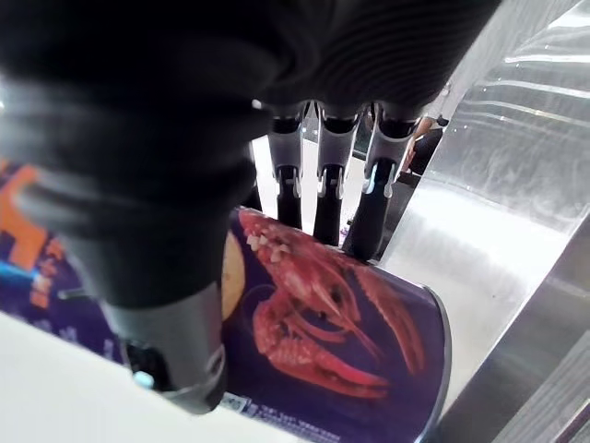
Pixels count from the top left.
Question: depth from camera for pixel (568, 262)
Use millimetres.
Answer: around 184 millimetres

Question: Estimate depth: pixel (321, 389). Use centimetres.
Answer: around 9.4 centimetres

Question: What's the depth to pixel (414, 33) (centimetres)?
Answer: around 6.0 centimetres

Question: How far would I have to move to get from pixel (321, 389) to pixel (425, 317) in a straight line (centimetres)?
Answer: around 4.8 centimetres

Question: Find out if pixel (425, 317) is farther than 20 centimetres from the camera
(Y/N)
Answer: N

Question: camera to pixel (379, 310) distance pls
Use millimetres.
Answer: around 103 millimetres

